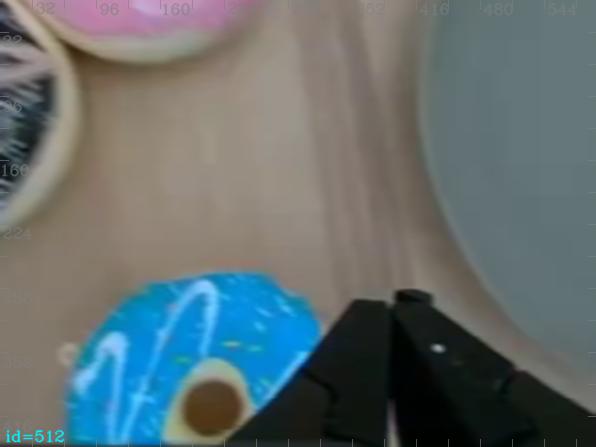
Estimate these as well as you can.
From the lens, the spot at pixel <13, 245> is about 8.3 in away.
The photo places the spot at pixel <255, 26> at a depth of 8.7 in.
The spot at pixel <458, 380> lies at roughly 2.8 in from the camera.
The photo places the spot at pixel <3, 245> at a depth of 8.3 in.
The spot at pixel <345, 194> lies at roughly 8.7 in from the camera.
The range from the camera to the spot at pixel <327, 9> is 8.8 in.
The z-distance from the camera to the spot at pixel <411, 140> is 8.8 in.
